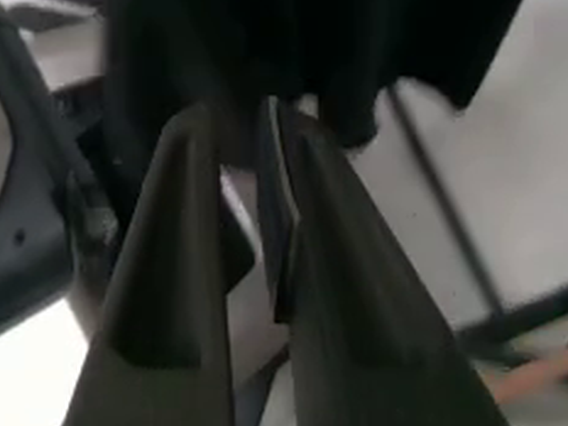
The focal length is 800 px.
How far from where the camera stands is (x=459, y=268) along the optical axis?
117.4 cm

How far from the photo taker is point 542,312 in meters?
1.164

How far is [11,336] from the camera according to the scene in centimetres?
37.5

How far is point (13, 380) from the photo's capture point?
373mm

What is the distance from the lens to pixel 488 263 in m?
1.179

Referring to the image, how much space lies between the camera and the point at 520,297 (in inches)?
46.38

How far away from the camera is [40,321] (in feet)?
1.227
